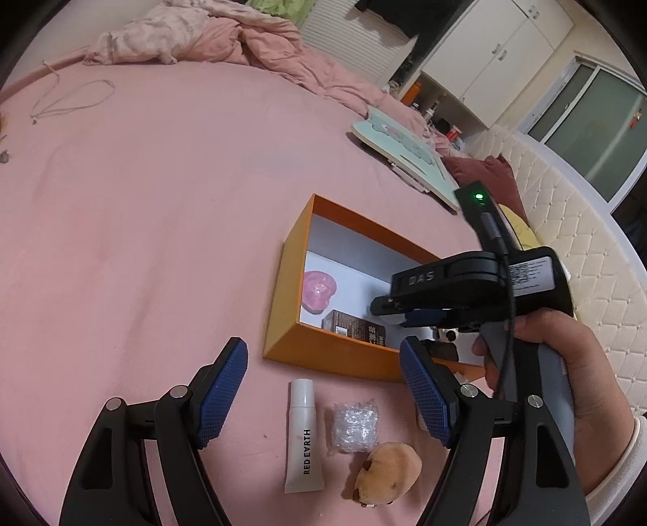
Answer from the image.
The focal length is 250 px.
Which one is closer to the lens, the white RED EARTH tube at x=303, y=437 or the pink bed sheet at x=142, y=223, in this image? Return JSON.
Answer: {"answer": "white RED EARTH tube"}
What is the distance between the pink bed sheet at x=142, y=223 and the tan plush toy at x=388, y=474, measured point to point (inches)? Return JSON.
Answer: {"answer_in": 11.0}
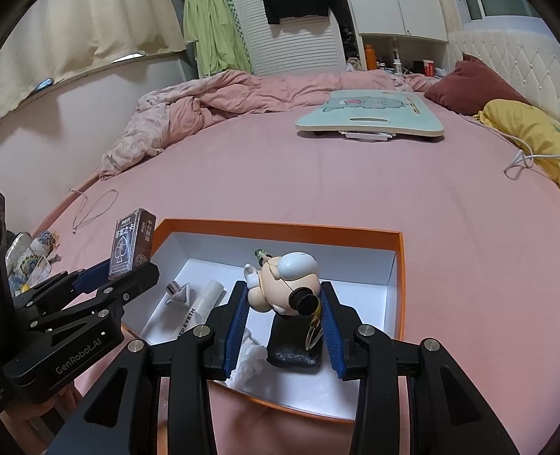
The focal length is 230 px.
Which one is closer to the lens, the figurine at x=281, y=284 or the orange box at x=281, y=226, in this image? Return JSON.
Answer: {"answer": "figurine"}
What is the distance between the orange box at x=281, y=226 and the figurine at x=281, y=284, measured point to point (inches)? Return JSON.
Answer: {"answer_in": 3.2}
